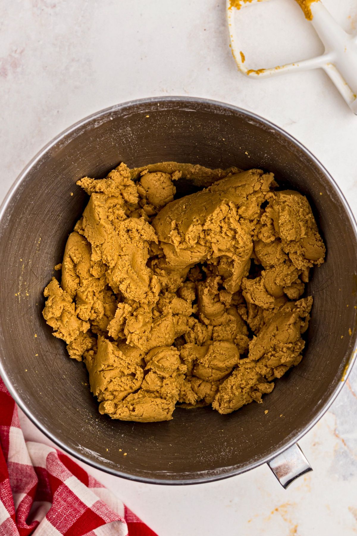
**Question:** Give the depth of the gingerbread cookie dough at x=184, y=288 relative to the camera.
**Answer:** 0.443 m

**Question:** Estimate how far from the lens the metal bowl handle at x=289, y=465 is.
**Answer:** 0.374 m

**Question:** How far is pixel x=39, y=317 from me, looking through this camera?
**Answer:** 0.422 m

